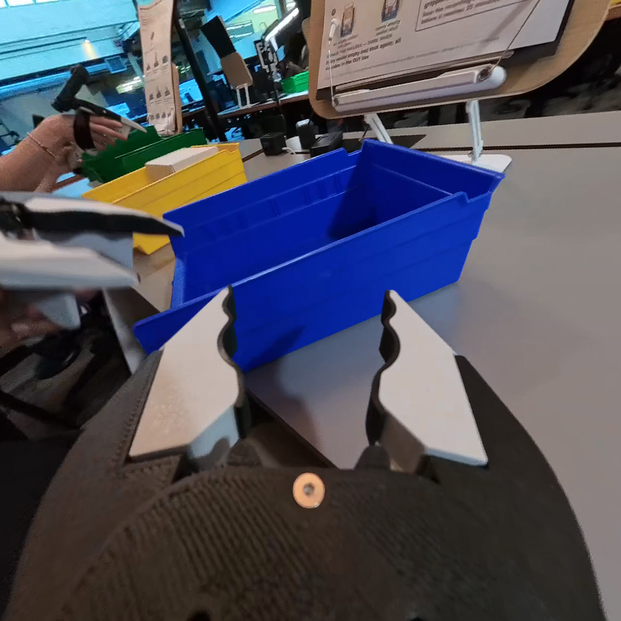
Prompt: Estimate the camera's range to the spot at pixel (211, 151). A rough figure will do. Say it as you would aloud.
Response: Fifty-three centimetres.

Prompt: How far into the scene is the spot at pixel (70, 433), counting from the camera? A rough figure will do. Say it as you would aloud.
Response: Twenty-five centimetres.

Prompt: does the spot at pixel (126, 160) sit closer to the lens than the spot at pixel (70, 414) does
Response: Yes.

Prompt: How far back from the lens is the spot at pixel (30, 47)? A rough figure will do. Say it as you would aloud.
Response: Four hundred twenty centimetres.

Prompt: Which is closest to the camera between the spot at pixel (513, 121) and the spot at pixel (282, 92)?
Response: The spot at pixel (513, 121).

